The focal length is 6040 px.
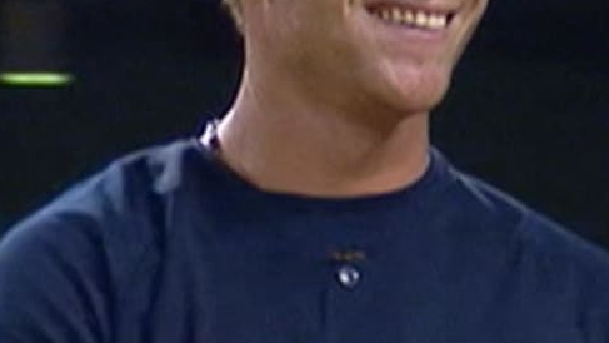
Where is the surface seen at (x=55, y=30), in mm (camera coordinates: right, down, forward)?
(-1136, -642, 27554)

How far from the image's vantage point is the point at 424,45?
4.84 metres

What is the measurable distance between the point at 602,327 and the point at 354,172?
243 mm

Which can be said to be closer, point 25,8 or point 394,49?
point 394,49

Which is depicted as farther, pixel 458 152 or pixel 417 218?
pixel 458 152

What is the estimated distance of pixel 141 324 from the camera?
489cm

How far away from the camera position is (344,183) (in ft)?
16.5

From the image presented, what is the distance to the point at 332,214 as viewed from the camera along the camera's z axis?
5016mm

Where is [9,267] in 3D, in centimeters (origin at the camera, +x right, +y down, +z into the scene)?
(-24, 8, 490)

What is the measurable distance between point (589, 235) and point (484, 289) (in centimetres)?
2566

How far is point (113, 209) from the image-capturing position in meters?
4.99

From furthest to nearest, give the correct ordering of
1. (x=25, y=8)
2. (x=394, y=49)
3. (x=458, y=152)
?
1. (x=458, y=152)
2. (x=25, y=8)
3. (x=394, y=49)

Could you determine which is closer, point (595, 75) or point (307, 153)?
point (307, 153)

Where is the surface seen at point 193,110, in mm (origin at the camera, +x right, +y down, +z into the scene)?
(-564, -307, 30574)

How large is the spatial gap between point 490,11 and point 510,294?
22.3 meters

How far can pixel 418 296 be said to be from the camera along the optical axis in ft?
16.3

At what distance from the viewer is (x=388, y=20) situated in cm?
484

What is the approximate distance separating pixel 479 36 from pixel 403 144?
78.0 feet

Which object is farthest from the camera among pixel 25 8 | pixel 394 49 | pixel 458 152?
pixel 458 152

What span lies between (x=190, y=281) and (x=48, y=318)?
0.15 meters

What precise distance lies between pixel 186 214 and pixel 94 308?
0.18 m

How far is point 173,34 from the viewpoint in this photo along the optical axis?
97.4 ft

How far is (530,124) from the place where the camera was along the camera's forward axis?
31226mm
